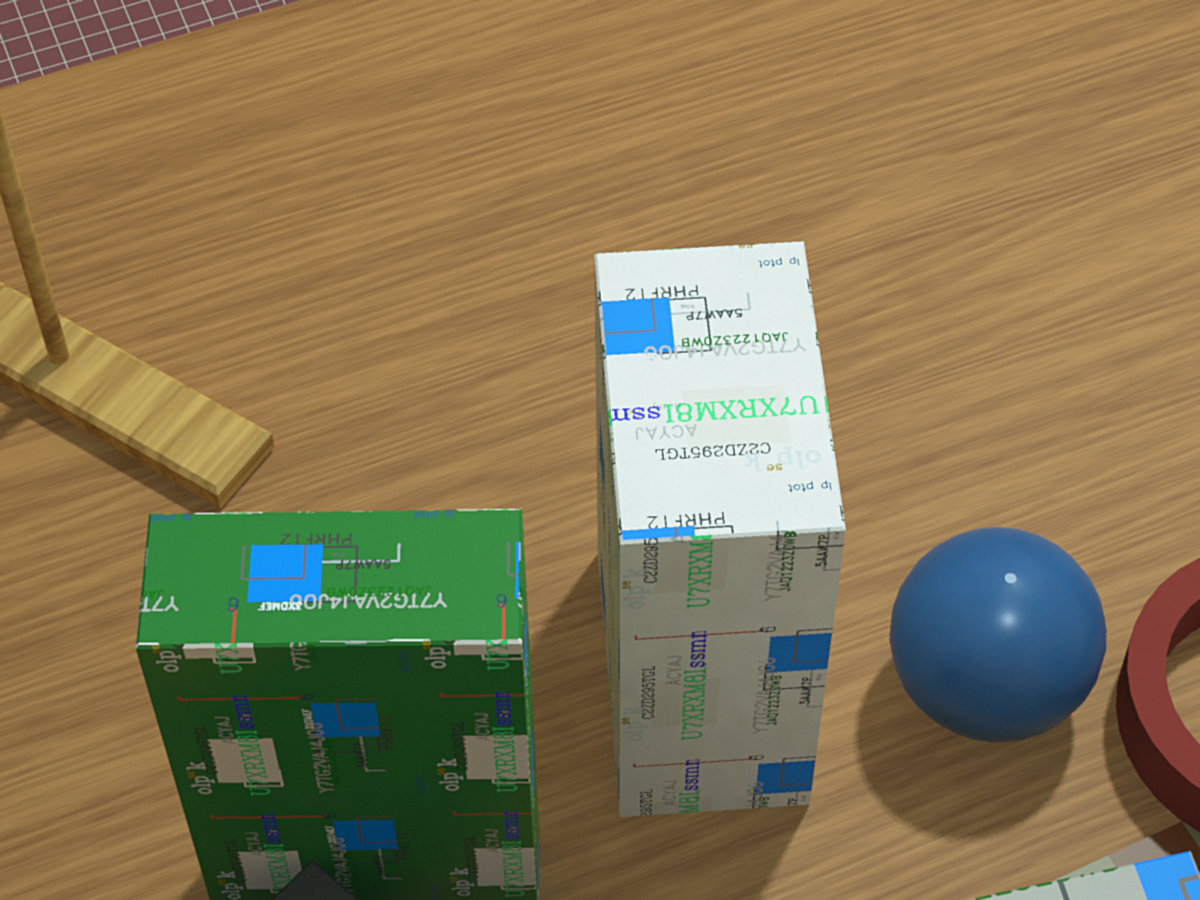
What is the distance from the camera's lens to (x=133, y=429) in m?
0.90

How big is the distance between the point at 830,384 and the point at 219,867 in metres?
0.29

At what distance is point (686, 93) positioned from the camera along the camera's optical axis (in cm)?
100.4

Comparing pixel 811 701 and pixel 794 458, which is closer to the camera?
pixel 794 458

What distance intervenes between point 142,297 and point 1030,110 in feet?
1.10

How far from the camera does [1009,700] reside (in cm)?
80.4

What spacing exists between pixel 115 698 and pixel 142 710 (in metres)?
0.01

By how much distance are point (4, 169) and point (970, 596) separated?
32.6 cm

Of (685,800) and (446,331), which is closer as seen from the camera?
(685,800)

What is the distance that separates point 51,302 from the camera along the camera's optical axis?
894 millimetres

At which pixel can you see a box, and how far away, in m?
[714,525], 0.705 m

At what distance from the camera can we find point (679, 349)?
73.8 centimetres

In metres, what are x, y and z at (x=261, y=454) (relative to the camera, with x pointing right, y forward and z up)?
(-0.114, 0.906, -0.002)

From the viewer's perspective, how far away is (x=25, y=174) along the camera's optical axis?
98.3 centimetres

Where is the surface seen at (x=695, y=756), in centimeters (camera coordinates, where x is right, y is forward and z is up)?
(2.9, 80.4, -9.2)

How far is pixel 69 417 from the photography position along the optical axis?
91.5 cm

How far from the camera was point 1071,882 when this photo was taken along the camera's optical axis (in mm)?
765

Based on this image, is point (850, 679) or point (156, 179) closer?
point (850, 679)
